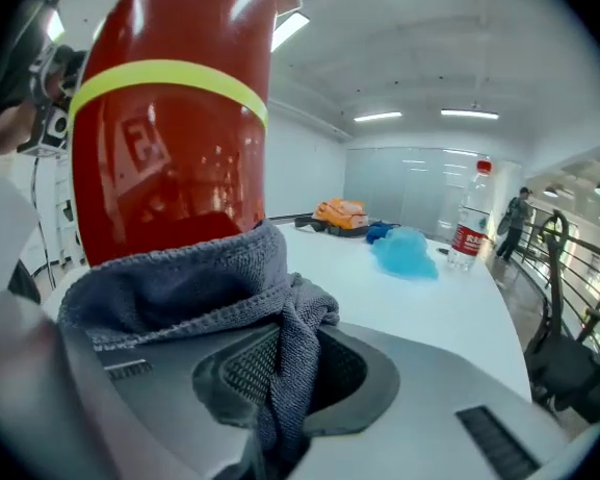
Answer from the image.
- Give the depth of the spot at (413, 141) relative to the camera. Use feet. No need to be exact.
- 11 feet or so.
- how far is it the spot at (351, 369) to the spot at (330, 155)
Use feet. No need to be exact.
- 18 feet or so.
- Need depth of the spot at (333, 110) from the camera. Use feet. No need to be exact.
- I'd say 13 feet.
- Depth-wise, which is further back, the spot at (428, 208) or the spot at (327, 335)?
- The more distant is the spot at (428, 208).
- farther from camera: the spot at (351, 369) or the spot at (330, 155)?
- That's the spot at (330, 155).
